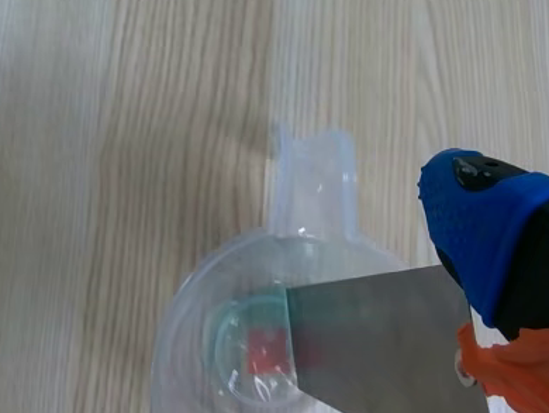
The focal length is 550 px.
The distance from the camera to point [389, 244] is 279 millimeters.
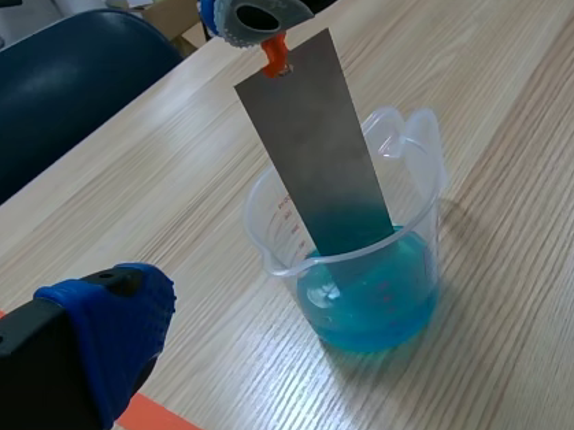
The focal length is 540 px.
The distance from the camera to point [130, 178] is 503 millimeters.
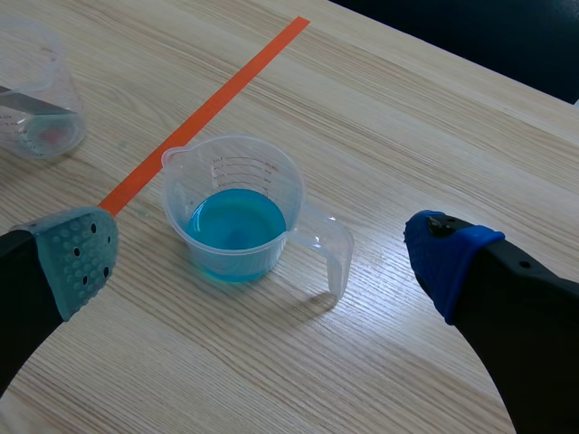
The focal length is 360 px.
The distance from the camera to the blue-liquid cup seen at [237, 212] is 293 millimeters.
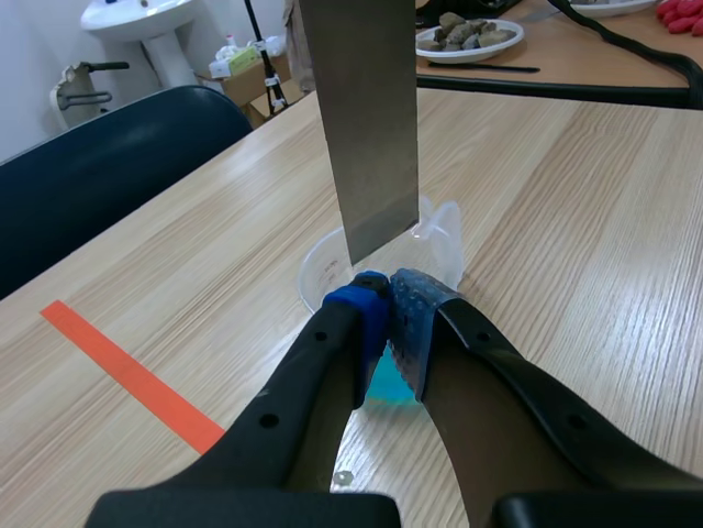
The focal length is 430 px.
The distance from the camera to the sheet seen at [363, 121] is 162 millimeters.
